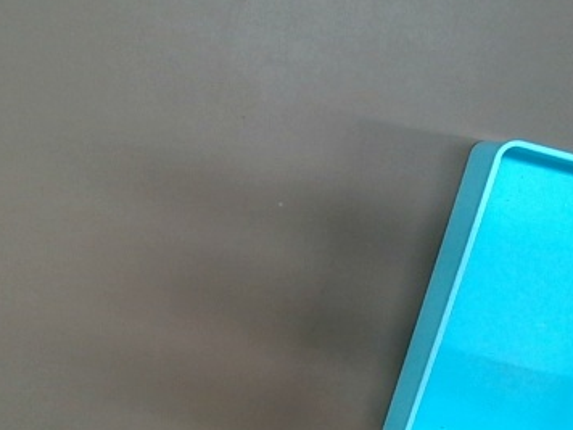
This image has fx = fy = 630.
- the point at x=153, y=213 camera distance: 0.565 meters
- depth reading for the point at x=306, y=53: 0.532 meters
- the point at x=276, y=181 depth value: 0.555 meters
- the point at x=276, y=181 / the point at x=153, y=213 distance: 0.115 meters
